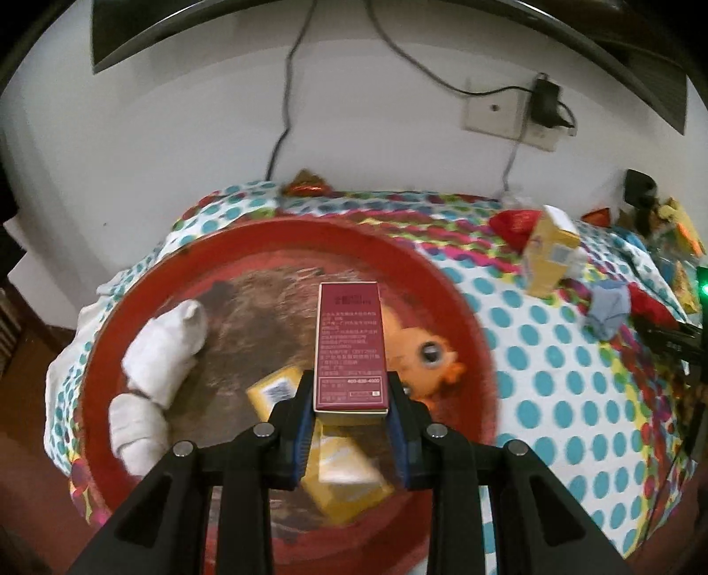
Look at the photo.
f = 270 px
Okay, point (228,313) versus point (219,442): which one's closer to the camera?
Point (219,442) is nearer.
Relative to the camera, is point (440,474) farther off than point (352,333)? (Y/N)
N
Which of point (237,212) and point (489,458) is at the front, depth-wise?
It looks like point (489,458) is nearer.
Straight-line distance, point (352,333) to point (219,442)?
Around 5.2 in.
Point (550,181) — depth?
Close to 13.3 in.
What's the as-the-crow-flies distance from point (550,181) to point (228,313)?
I get 20.4 in.
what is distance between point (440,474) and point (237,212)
They're about 13.6 in apart.
